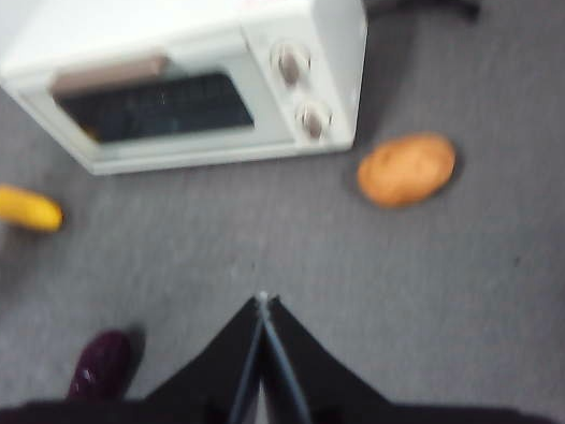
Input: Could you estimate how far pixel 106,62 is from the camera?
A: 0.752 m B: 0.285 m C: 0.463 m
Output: C
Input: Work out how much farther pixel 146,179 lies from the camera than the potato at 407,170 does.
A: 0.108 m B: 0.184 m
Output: B
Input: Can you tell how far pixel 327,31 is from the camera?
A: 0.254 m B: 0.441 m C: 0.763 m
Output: B
